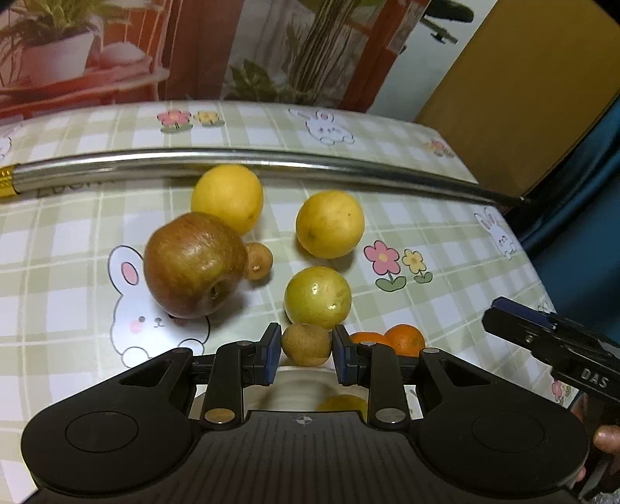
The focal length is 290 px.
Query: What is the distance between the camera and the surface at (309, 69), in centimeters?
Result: ~50.3 centimeters
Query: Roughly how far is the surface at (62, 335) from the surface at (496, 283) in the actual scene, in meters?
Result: ~0.448 meters
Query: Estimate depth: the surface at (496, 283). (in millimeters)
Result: ~317 millimeters
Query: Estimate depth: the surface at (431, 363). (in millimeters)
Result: ~81 millimeters
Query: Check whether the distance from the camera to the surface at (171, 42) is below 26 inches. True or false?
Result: true
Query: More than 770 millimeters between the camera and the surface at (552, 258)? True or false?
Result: false
